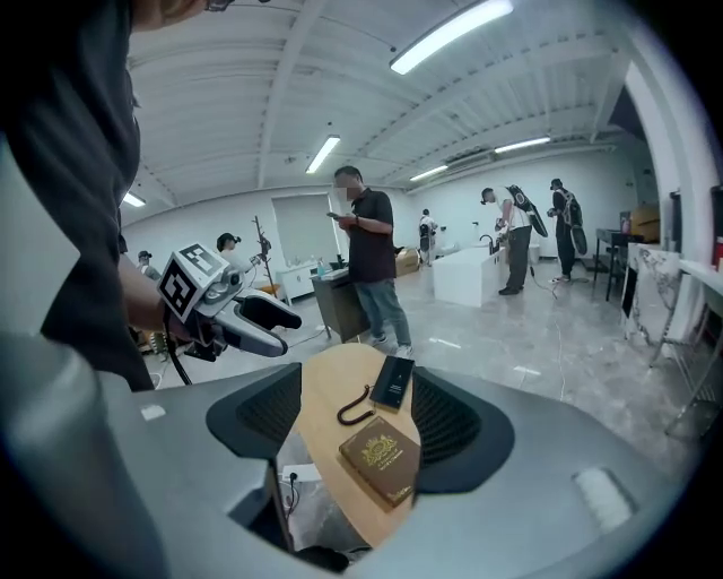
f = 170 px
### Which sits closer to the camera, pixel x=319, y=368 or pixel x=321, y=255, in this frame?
Pixel x=319, y=368

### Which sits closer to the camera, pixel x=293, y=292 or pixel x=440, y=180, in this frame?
Pixel x=293, y=292

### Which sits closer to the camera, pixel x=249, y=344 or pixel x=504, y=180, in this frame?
Pixel x=249, y=344

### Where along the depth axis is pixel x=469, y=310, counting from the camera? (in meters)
Approximately 1.90 m

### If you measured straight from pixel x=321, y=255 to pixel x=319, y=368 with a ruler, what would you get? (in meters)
Approximately 3.94 m

